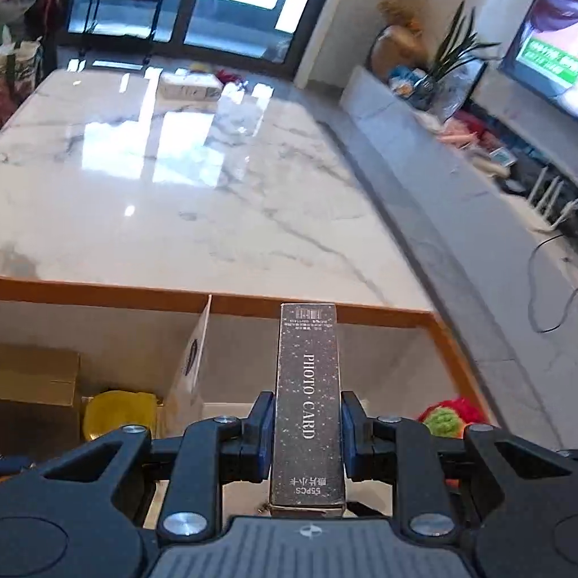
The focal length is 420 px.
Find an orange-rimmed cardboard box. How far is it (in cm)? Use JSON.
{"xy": [207, 299], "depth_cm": 22.1}
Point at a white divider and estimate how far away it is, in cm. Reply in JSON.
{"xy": [194, 359], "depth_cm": 20.5}
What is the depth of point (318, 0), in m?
2.186
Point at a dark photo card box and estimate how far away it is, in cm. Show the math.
Position in the image: (307, 398)
Endpoints: (275, 410), (340, 410)
Span in pixels = 340 - 275 = 65 px
True span ≈ 1.9 cm
Depth = focal length × true span / span in pixels = 420 × 1.9 / 65 = 12.3 cm
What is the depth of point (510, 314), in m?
1.225
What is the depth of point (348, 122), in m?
2.240
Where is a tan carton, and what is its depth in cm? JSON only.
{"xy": [31, 398], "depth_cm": 18.4}
